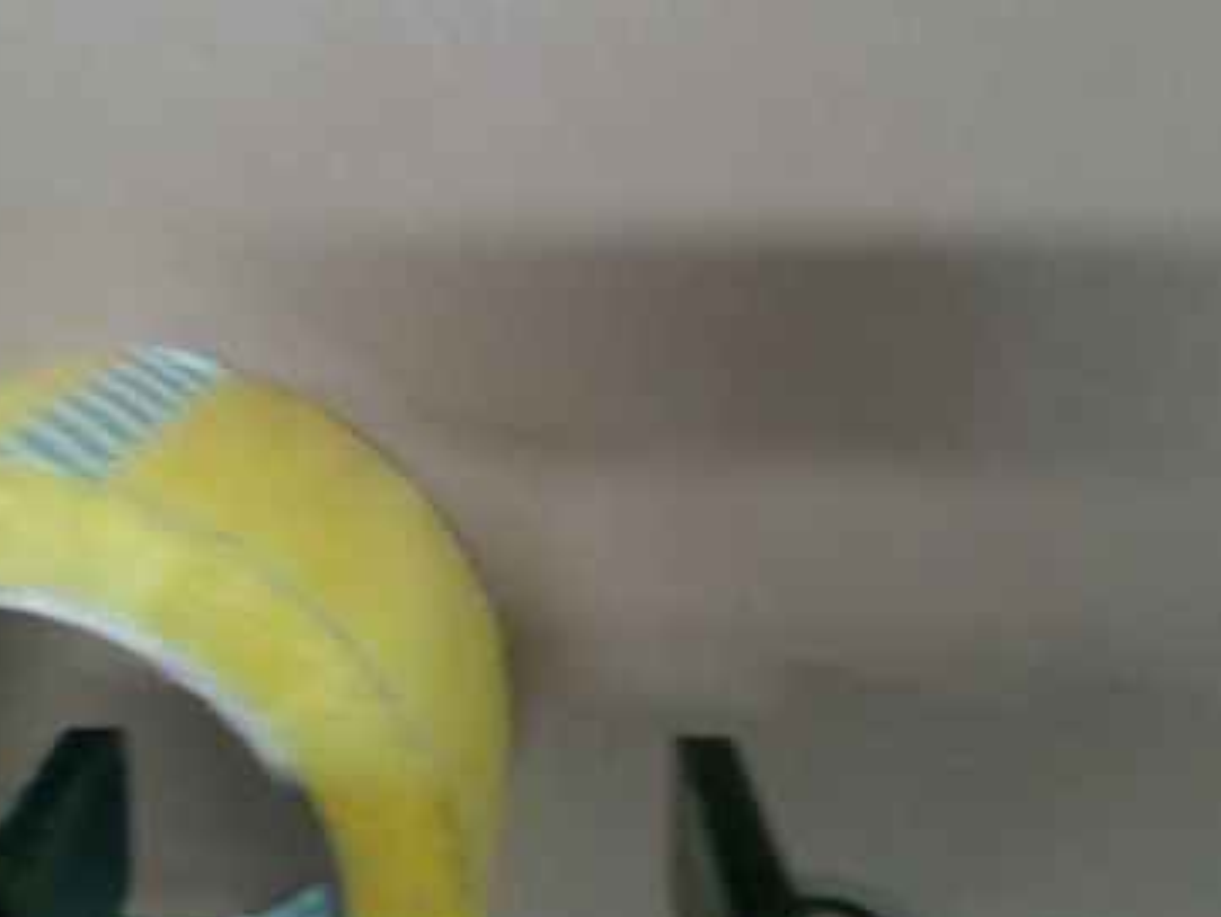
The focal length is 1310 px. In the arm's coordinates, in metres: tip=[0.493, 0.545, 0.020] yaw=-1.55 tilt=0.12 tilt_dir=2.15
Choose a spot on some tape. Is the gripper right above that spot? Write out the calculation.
Tape: at (160, 502)
Where the gripper would land: (409, 796)
Gap right in the picture ≈ -0.024 m
Gap up in the picture ≈ 0.044 m
Picture right, in the arm's axes = (cos(yaw), sin(yaw)) = (cos(-1.55), sin(-1.55)) = (0.021, -1.000)
Picture up, in the arm's axes = (-sin(yaw), cos(yaw)) = (1.000, 0.021)
Move = gap right * picture right + gap up * picture up = -0.024 * (0.021, -1.000) + 0.044 * (1.000, 0.021) = (0.043, 0.025) m
New position = tip + move = (0.493, 0.545) + (0.043, 0.025) = (0.536, 0.570) m
Distance to move = sqrt(0.043^2 + 0.025^2) = 0.050 m
Lined up (within 0.02 m)? 0.050 >= 0.02, so no
